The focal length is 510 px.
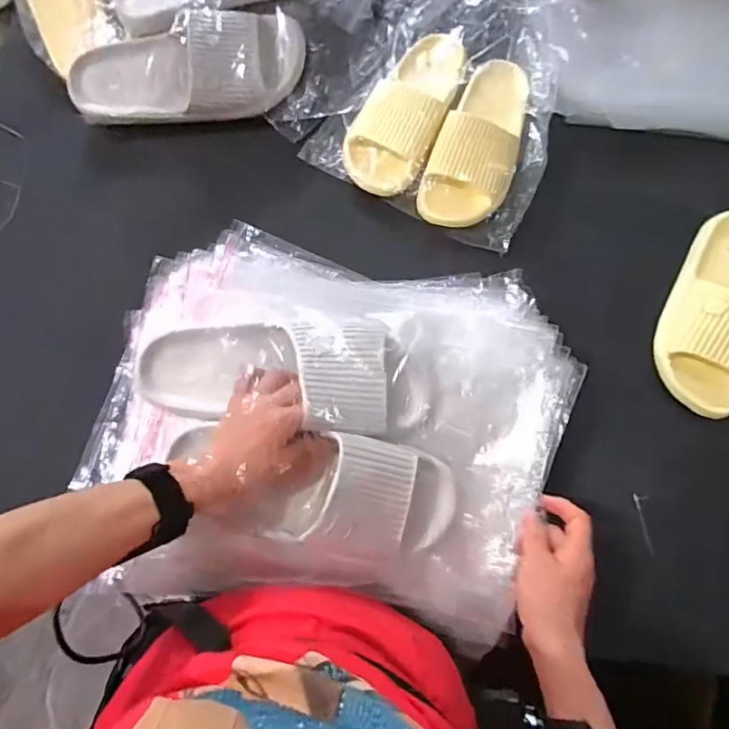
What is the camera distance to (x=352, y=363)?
1.519ft

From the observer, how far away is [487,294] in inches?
20.66

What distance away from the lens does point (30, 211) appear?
614 mm

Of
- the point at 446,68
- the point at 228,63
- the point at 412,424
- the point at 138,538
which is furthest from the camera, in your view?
the point at 446,68

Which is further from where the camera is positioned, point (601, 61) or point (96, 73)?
point (601, 61)

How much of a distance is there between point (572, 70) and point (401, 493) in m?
0.590

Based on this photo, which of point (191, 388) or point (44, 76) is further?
point (44, 76)

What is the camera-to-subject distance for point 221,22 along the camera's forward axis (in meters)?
0.557

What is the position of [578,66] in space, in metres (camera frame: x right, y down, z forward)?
(0.280, -0.392, 0.662)

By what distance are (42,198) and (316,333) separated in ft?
1.423

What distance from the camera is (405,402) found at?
0.506m

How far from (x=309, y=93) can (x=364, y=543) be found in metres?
0.537

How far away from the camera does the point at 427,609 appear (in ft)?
1.602

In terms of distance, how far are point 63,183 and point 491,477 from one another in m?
0.622

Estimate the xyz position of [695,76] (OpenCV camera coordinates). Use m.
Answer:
(0.455, -0.398, 0.703)

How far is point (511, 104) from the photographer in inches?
25.43

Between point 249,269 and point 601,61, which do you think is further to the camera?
point 601,61

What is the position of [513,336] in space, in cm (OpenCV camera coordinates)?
(14.6, -2.8, 50.6)

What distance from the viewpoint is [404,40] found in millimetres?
647

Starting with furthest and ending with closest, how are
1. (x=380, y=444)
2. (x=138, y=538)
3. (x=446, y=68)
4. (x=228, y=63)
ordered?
(x=446, y=68) → (x=228, y=63) → (x=380, y=444) → (x=138, y=538)

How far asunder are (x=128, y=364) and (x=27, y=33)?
48.6cm

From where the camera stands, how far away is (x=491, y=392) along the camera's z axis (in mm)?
513

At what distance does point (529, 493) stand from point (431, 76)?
523mm
